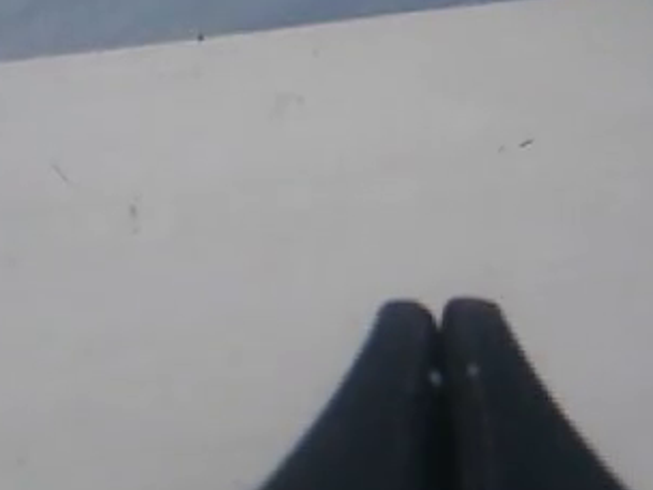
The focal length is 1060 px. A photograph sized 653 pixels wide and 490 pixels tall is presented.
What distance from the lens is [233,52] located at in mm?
665

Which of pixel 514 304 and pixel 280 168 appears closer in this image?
pixel 514 304

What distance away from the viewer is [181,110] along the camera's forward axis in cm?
61.3

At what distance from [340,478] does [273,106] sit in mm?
531

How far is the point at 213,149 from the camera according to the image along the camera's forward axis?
57.6 cm

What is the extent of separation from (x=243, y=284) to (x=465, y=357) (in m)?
0.38

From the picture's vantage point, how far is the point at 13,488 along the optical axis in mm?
408

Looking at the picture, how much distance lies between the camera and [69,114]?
622 mm

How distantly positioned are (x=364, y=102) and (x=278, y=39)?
0.10m

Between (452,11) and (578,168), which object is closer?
(578,168)

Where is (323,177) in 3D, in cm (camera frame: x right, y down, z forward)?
(-0.2, -3.4, 54.3)

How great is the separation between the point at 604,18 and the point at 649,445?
0.35m

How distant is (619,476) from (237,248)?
8.19 inches

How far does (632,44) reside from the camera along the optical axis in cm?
62.2

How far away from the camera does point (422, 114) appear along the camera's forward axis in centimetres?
58.2

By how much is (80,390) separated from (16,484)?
0.150 feet

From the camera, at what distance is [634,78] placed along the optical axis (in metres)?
0.59

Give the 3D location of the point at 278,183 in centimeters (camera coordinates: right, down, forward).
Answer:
(-2.5, -3.1, 54.4)

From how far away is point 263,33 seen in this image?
0.68 metres

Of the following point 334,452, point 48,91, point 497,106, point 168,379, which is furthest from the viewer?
point 48,91

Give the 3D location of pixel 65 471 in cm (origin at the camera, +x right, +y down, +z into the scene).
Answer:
(-9.2, 8.0, 41.1)

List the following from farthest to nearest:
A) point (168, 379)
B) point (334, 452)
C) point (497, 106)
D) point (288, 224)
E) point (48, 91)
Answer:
point (48, 91), point (497, 106), point (288, 224), point (168, 379), point (334, 452)

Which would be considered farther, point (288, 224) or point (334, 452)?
point (288, 224)
